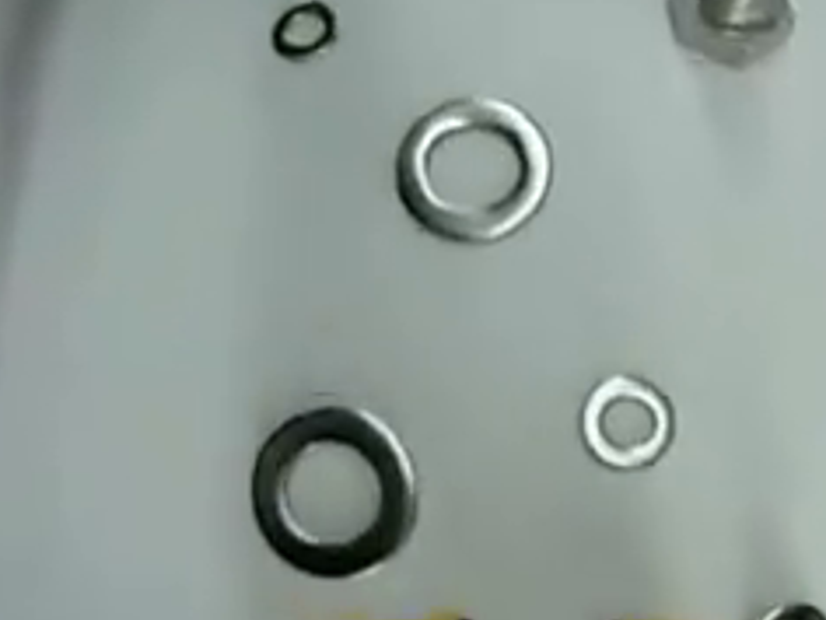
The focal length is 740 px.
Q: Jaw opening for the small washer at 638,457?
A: 1.9 cm
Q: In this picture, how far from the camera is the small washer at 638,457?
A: 15.0 cm
